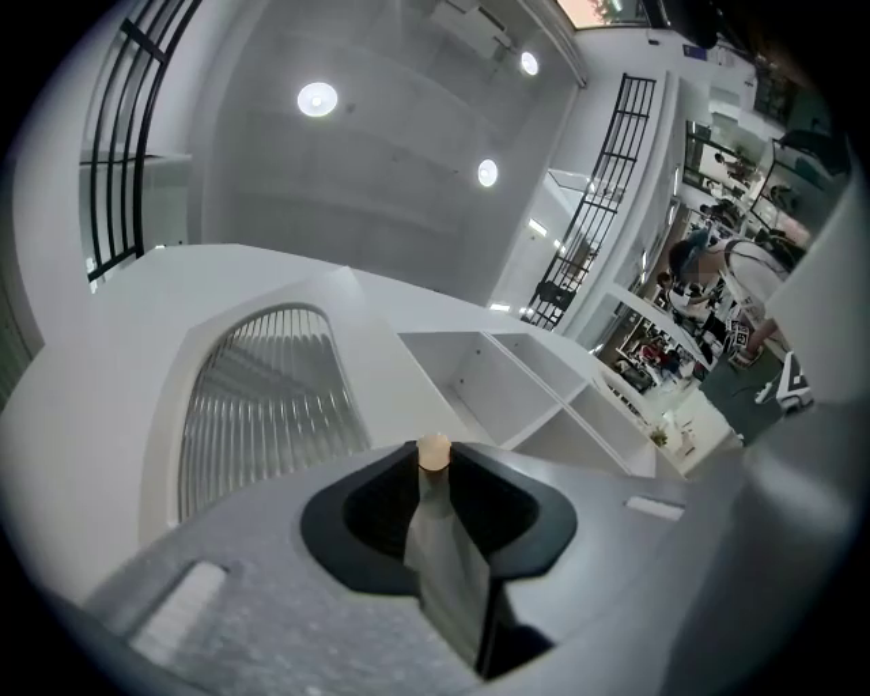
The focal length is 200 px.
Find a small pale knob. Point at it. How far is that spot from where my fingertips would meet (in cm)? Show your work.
Where the fingertips would meet: pixel (447, 439), depth ~ 11.0 cm
Small pale knob: pixel (432, 447), depth ~ 8.6 cm
Ahead = object depth - fingertip depth = 8.6 - 11.0 = -2.4 cm
Right of the fingertips ~ -0.8 cm
Down from the fingertips ~ -0.7 cm
Straight-line distance = sqrt(ahead**2 + right**2 + down**2) = sqrt((-2.4)**2 + (-0.8)**2 + (-0.7)**2) = 2.6 cm
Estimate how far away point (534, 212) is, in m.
4.546
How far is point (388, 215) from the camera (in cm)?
388.1
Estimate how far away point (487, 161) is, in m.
3.146
